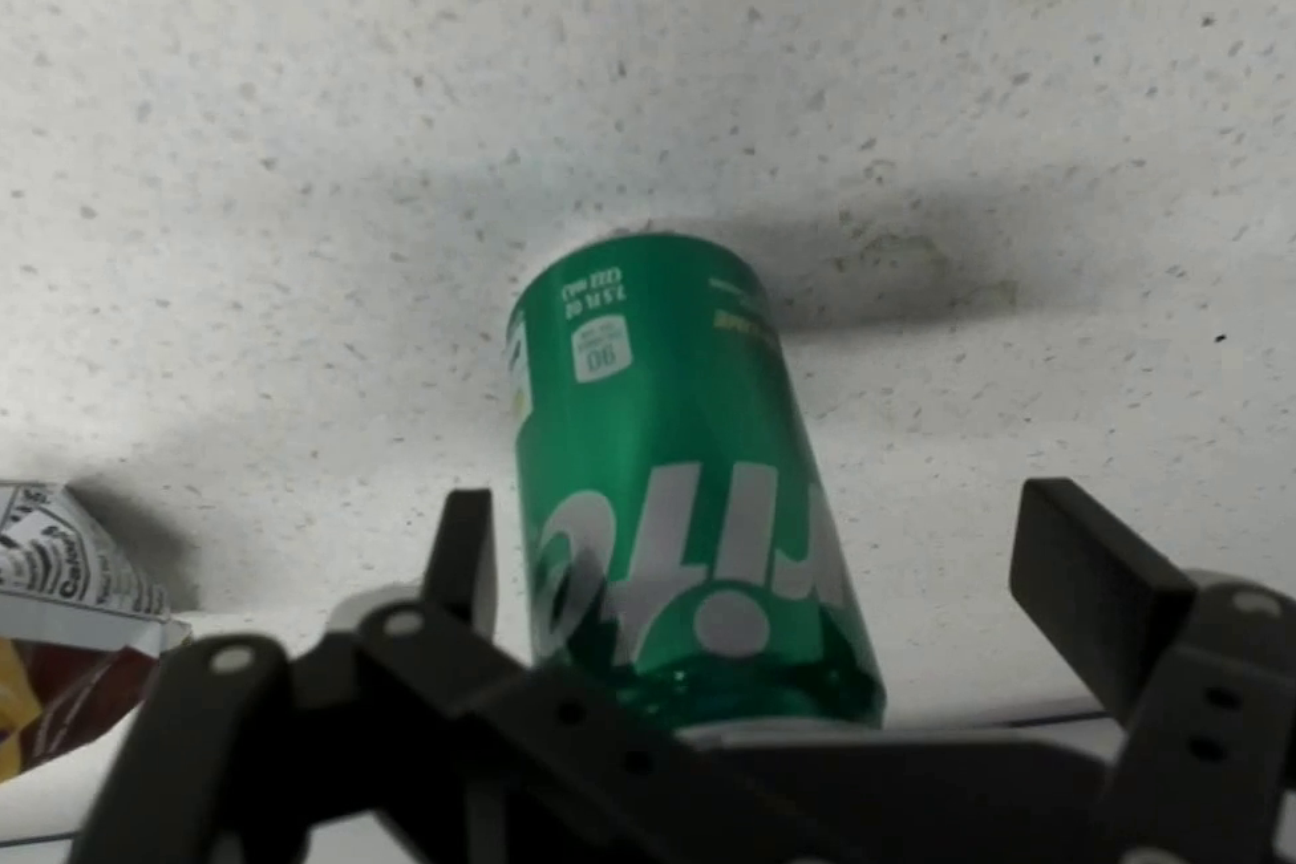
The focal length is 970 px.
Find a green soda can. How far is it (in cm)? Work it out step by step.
Position in the image: (669, 435)
Edge pixels: (524, 547), (816, 460)
Apparent size = √((816 − 524)² + (547 − 460)²) = 305 px
Real size ≈ 5.4 cm
Distance from the camera = focal length × real size ÷ apparent size = 970 × 5.4 ÷ 305 = 17.2 cm
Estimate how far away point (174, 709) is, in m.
0.10
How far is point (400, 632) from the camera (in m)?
0.11
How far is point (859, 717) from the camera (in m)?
0.14
